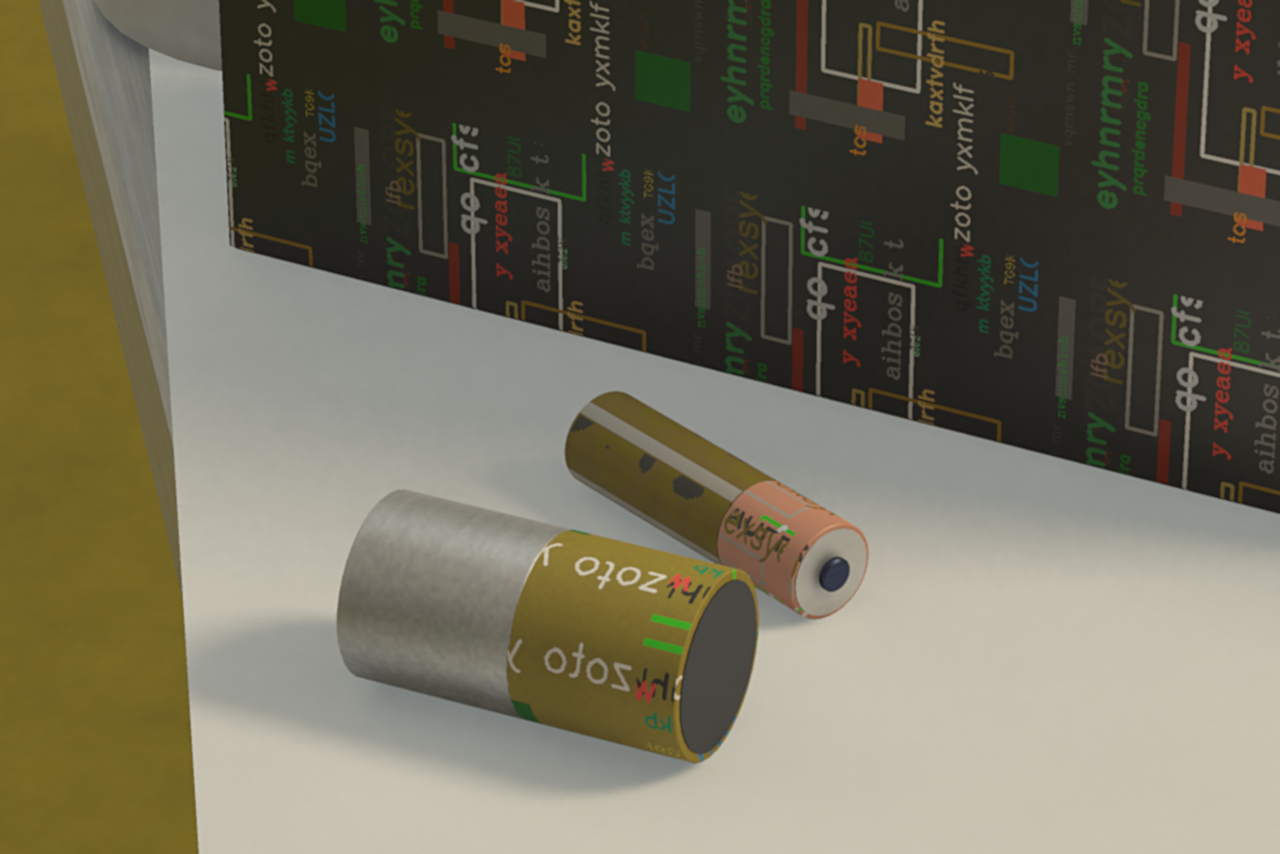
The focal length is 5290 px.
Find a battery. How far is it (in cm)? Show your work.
Position in the image: (548, 624)
Edge pixels: (343, 573), (751, 675)
Size in pixels = sqrt((751 - 343)^2 + (675 - 573)^2) = 421 px
True size: about 5.5 cm
Distance from the camera = focal length * true size / size in pixels = 5290 * 5.5 / 421 = 69.1 cm
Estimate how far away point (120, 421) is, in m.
2.213
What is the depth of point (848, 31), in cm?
75.0
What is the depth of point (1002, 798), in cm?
68.5
